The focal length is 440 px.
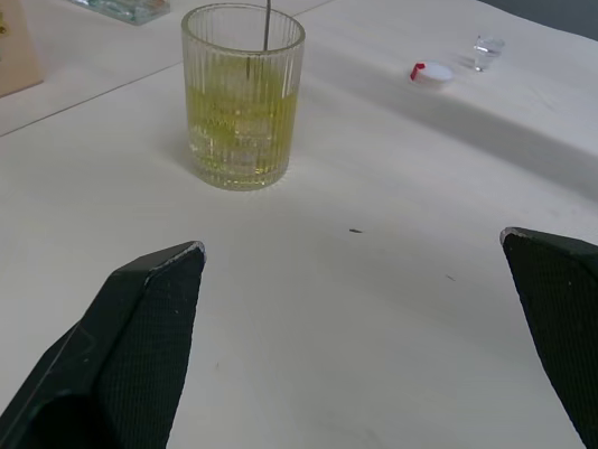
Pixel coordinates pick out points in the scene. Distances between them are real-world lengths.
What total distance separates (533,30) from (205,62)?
1.733 ft

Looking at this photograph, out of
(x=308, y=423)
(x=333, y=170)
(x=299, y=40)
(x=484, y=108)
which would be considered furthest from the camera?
(x=484, y=108)

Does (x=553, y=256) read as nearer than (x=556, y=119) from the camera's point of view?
Yes

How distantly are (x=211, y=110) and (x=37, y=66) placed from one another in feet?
0.603

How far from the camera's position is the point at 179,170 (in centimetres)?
30.4

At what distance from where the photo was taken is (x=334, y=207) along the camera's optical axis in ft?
0.964

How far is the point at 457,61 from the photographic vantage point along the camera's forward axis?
1.567 feet

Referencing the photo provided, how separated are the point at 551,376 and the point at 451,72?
1.340 ft

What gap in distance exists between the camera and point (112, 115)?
340 millimetres

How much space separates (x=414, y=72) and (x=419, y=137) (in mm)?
102

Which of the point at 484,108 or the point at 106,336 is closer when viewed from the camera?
the point at 106,336

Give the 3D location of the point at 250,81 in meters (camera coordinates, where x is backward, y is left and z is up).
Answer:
(-0.236, 0.026, 0.077)

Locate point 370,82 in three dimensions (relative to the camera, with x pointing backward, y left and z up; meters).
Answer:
(-0.421, -0.068, 0.137)

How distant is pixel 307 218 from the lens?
0.935 ft

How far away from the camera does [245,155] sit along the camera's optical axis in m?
0.266

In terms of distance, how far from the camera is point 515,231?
93mm

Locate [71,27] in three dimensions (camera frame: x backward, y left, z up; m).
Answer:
(-0.439, 0.227, 0.197)

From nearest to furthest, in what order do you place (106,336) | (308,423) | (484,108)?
(106,336), (308,423), (484,108)

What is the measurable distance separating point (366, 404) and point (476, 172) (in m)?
0.210

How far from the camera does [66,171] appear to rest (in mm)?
293

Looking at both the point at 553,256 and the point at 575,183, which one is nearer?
the point at 553,256

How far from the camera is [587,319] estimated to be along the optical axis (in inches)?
2.78

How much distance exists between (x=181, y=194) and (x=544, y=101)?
0.370 meters
